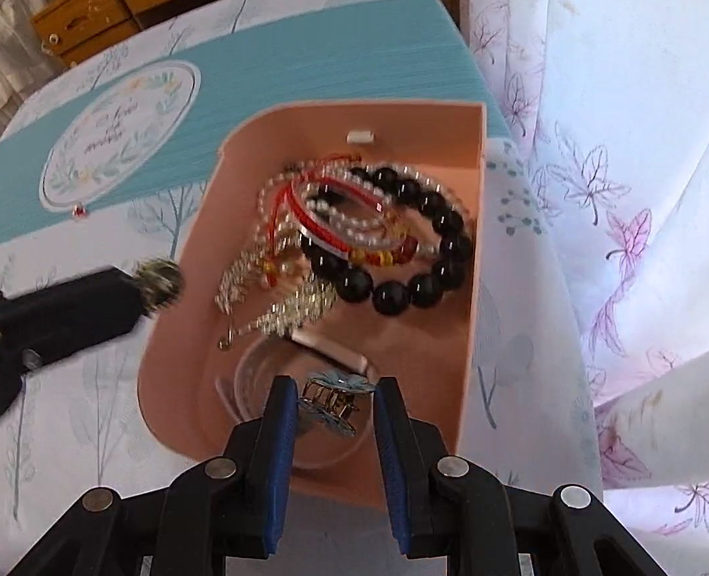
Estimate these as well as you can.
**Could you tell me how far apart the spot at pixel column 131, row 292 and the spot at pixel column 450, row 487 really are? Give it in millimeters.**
98

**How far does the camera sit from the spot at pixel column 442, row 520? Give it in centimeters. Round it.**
7

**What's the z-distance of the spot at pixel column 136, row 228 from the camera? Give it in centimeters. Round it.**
25

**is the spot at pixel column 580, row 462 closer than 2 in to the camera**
no

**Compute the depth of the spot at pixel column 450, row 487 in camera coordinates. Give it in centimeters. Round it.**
7

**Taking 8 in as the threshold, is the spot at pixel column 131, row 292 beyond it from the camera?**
no

